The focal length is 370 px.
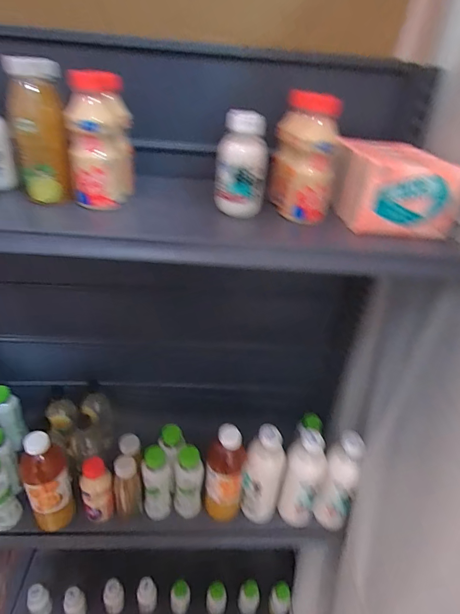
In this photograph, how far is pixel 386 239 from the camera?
1.685 ft

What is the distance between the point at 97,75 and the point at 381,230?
1.366ft

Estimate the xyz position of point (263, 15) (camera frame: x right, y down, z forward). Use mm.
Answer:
(43, -378, 478)

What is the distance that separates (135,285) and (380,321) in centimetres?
55.6

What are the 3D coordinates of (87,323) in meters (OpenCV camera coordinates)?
(-0.343, 0.041, 0.883)

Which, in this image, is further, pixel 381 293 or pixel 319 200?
pixel 381 293

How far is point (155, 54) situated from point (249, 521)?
0.94 metres

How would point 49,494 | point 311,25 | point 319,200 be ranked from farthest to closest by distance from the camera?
1. point 49,494
2. point 311,25
3. point 319,200

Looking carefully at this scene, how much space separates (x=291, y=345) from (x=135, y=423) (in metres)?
0.53

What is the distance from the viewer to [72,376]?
0.96m

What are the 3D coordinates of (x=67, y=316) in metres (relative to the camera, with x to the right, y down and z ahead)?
(-0.384, 0.021, 0.866)

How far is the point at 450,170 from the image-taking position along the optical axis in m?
0.47

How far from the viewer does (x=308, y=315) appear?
0.89 m

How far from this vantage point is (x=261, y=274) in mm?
835

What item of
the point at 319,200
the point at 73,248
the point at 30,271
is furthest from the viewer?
the point at 30,271

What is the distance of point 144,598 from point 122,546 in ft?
1.55

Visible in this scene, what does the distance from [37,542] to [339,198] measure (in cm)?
91.1

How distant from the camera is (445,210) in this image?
1.610ft

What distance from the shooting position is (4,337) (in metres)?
0.87

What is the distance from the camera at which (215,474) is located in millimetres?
756

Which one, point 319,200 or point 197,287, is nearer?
point 319,200

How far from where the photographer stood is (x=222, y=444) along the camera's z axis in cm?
73.2

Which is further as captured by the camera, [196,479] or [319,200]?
[196,479]
